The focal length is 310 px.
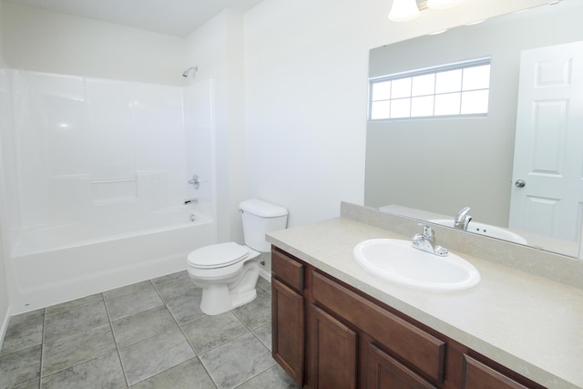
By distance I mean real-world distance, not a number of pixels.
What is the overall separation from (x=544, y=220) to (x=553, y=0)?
84 centimetres

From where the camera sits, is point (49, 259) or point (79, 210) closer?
point (49, 259)

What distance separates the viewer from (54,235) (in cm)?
307

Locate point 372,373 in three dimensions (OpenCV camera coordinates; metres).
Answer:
(0.30, 0.66, 1.13)

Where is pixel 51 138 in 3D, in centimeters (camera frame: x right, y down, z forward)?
(-240, -56, 309)

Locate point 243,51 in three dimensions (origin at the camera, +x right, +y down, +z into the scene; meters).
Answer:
(-0.46, -1.36, 2.95)

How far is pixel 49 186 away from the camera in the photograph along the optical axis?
122 inches

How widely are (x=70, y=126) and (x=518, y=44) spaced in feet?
12.2

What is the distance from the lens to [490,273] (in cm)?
120

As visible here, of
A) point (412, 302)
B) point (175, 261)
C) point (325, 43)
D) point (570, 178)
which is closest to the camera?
point (412, 302)

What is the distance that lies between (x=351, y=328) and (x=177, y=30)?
356cm

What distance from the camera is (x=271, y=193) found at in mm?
2771

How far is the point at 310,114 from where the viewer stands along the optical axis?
2270 mm

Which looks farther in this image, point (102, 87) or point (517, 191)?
point (102, 87)

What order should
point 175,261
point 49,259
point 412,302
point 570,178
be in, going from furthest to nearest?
1. point 175,261
2. point 49,259
3. point 570,178
4. point 412,302

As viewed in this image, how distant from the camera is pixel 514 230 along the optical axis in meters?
1.32

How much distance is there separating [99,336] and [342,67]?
2.43 meters

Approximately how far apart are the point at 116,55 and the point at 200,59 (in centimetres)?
92

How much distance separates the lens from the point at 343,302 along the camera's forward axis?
124cm

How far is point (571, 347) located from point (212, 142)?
298cm

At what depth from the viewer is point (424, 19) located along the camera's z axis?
1.56m

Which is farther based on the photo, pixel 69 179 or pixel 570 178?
pixel 69 179

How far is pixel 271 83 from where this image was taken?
2639mm
